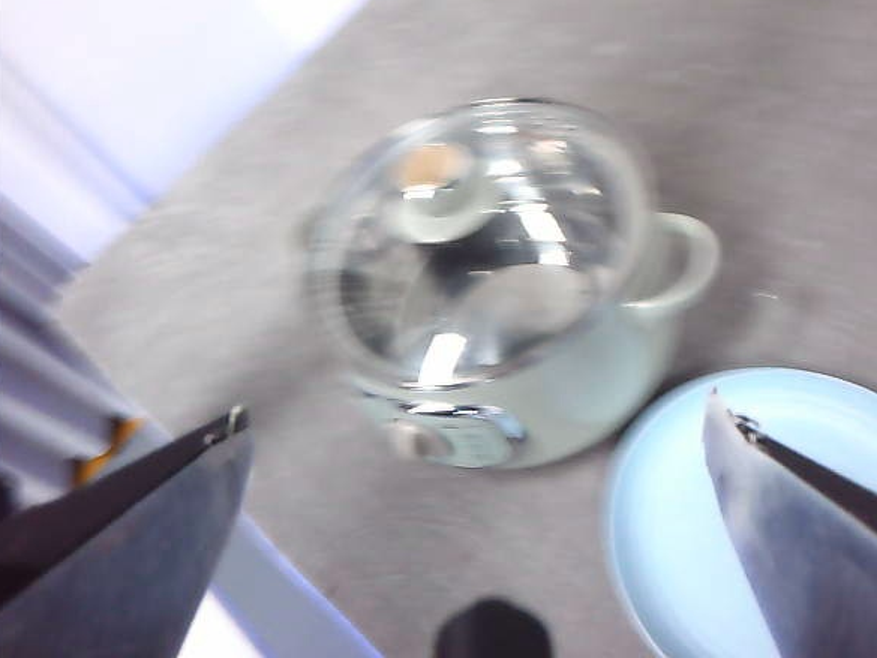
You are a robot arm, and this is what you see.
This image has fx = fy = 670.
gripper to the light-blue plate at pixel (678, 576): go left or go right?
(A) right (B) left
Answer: A
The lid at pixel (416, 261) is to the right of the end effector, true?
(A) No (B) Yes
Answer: A
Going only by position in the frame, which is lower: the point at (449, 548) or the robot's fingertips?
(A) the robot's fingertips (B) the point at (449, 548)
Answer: B
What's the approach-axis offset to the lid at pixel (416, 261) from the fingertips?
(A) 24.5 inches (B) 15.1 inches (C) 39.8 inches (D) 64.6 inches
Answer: B
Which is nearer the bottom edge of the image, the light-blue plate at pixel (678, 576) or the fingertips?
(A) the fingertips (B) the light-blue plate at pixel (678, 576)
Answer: B
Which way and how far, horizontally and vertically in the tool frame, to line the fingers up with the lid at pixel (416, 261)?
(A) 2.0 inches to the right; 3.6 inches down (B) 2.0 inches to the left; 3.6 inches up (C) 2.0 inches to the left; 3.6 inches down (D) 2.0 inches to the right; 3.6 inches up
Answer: C
